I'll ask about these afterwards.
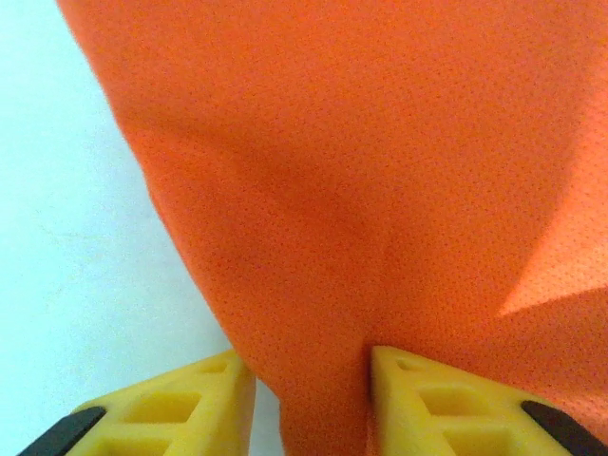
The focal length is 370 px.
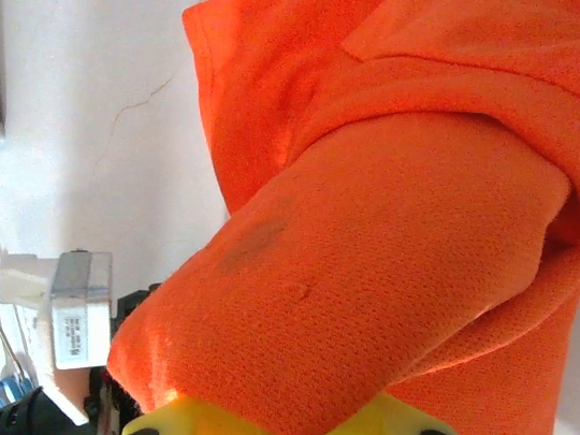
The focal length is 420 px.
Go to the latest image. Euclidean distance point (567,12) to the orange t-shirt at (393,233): 14 centimetres
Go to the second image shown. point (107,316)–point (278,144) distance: 14 centimetres
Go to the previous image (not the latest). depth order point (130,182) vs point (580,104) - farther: point (130,182)
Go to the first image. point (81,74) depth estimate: 10 centimetres
